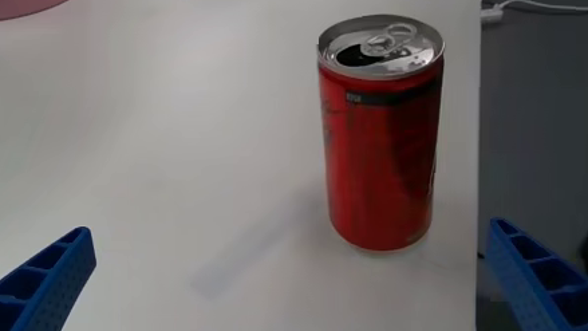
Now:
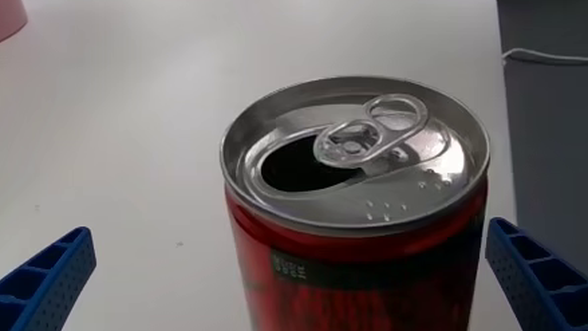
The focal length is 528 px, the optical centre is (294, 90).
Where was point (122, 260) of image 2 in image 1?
[218, 142]
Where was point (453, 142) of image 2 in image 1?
[428, 45]
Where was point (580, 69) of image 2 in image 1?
[575, 17]
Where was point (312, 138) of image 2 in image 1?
[359, 45]
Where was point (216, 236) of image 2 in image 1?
[278, 127]
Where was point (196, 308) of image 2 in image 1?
[272, 166]
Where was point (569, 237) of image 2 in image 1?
[554, 172]
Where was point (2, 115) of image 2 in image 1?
[99, 53]
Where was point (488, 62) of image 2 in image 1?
[470, 9]
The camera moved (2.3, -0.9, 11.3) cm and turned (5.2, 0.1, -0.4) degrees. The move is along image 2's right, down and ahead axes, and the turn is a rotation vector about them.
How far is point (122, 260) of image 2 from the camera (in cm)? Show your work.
Match in image 1: (218, 142)
Lens distortion: small
Without the rotation = (218, 142) rotated by (-5.2, -0.1, 0.4) degrees = (216, 190)
Shift in x = 216 - 122 = 94 px
Pixels from centre = 216 - 294 = -78 px
Depth = (focal length * move right - pixels from centre * move ahead) / shift = (528 * 2.3 - (-78) * 11.3) / 94 = (1214.4 - (-881.4)) / 94 = 2095.8 / 94 = 22.3 cm
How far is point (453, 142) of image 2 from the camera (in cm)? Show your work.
Match in image 1: (428, 45)
Lens distortion: small
Without the rotation = (428, 45) rotated by (-5.2, -0.1, 0.4) degrees = (427, 94)
Shift in y = 94 - 142 = -48 px
Pixels from centre = 94 - 90 = 4 px
Depth = (focal length * move down - pixels from centre * move ahead) / shift = (528 * (-0.9) - 4 * 11.3) / (-48) = (-475.2 - 45.2) / (-48) = -520.4 / (-48) = 10.8 cm
